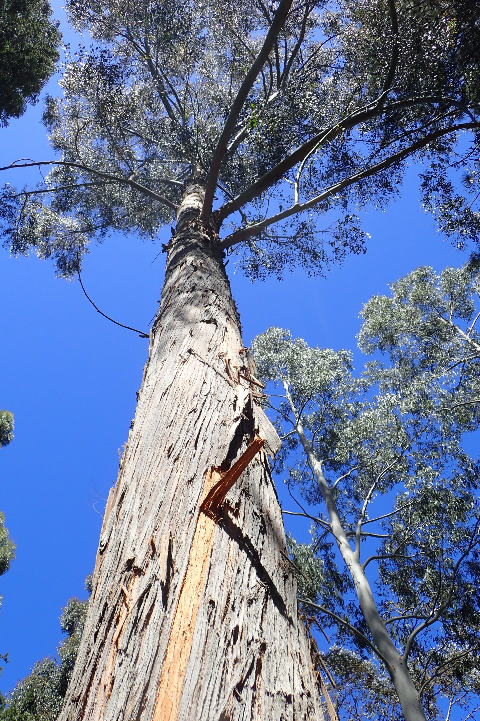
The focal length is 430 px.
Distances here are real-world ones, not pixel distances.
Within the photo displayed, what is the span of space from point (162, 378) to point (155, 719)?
1.31 metres

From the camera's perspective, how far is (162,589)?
1.08 meters

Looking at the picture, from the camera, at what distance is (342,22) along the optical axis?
9469 mm

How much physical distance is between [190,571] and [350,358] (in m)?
12.1

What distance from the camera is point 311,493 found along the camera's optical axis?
11359 millimetres

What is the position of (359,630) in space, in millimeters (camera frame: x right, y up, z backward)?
(2179, -4921, -7918)

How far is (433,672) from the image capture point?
7496 millimetres

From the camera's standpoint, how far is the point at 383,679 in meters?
7.79

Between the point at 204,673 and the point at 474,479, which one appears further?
the point at 474,479

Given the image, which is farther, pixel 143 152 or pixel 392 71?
pixel 143 152

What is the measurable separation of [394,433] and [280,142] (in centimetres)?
699

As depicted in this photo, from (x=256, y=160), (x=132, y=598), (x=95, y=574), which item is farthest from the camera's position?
(x=256, y=160)

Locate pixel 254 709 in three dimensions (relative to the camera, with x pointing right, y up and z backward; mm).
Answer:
(30, -722, -896)

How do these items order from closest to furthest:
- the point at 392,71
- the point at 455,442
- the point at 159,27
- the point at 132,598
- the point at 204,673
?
the point at 204,673 → the point at 132,598 → the point at 392,71 → the point at 159,27 → the point at 455,442

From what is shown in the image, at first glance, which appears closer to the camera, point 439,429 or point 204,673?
point 204,673

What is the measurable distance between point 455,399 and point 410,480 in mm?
3463

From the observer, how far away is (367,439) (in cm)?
1045

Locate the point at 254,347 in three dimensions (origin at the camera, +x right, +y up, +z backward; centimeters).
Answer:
(47, 41, -1401)

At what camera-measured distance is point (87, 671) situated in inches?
41.8

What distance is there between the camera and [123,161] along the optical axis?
7129mm

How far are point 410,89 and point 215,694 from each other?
639 cm

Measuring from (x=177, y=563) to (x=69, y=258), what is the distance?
10372 mm

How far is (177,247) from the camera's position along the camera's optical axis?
12.0 ft
